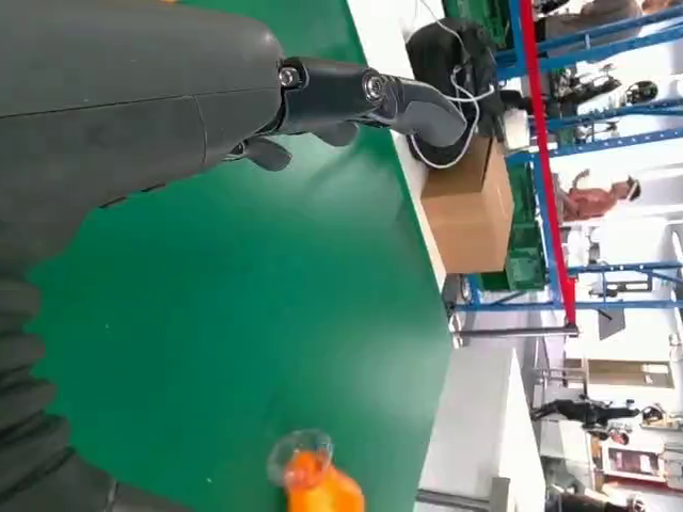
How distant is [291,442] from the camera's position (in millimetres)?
457

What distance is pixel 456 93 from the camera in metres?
0.753

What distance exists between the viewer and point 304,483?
1.423 ft

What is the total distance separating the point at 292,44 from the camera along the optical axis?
52.7 centimetres
